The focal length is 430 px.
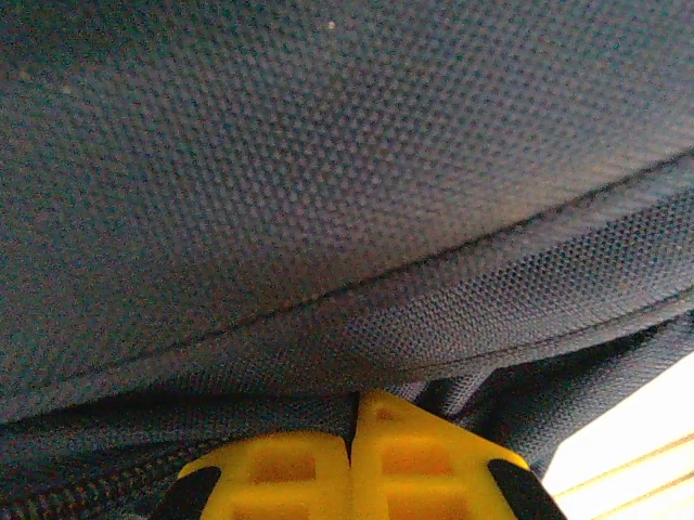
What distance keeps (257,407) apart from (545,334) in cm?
5.0

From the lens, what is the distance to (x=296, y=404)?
0.250ft

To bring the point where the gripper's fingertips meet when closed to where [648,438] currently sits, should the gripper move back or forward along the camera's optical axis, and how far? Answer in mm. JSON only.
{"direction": "forward", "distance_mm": 119}

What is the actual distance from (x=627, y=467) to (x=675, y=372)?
0.182ft

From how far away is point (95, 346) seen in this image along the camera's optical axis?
6.2 centimetres

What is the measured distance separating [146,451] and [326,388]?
1.24 inches

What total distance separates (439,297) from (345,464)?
2.9 cm

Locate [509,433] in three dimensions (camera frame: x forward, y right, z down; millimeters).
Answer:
(95, 36, 39)

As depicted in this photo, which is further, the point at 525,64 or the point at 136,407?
the point at 136,407

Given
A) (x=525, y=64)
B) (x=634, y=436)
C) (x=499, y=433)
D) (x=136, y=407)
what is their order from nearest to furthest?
(x=525, y=64) < (x=136, y=407) < (x=499, y=433) < (x=634, y=436)

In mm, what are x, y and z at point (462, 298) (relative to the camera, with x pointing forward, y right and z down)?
(66, 18, 6)

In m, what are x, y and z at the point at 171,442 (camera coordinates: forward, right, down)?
(0.069, -0.029, 0.030)

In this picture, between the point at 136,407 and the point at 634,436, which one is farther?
the point at 634,436

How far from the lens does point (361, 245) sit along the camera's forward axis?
56 mm

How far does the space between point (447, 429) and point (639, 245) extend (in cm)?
4.2

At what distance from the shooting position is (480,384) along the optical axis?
0.094 meters

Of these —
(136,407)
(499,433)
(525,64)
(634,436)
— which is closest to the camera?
(525,64)

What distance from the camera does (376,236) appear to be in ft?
0.181

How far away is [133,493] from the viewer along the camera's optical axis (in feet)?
0.230

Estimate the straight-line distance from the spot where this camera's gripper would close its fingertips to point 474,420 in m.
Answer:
0.029

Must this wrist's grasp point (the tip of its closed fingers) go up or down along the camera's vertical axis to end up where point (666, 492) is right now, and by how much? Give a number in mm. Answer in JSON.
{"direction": "down", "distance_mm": 94}

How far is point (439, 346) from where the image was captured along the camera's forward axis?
7.1cm

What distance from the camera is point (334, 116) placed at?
0.160 ft

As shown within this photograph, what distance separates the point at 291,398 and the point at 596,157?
6.1cm

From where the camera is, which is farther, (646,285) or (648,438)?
(648,438)

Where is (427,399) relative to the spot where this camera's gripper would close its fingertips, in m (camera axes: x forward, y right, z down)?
(0.002, 0.016, -0.004)

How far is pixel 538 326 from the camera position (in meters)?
0.069
